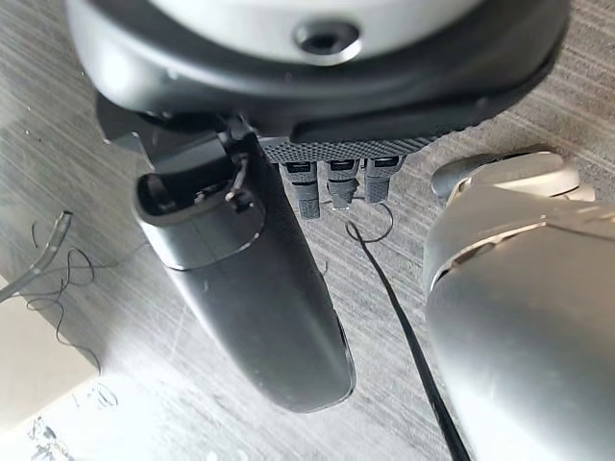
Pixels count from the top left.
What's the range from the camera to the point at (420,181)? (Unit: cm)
about 60.1 cm
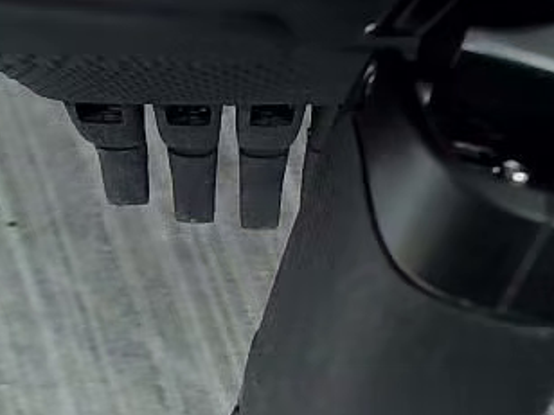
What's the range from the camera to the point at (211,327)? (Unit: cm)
about 53.5 cm
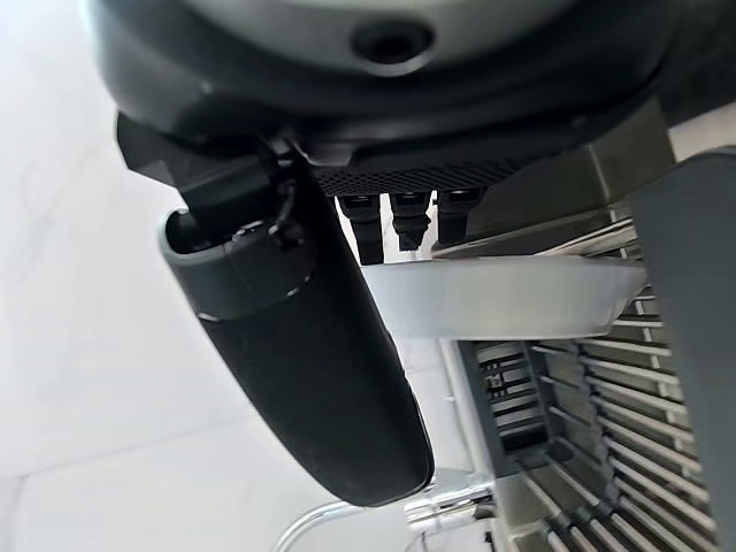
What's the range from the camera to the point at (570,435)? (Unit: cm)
about 32.7 cm
